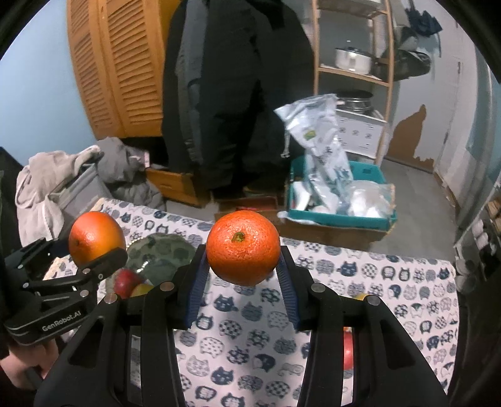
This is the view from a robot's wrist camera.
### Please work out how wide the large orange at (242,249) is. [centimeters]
4.0 cm

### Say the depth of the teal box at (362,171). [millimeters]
628 mm

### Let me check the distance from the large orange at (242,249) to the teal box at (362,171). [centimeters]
71.8 cm

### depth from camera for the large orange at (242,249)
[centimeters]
9.5 cm

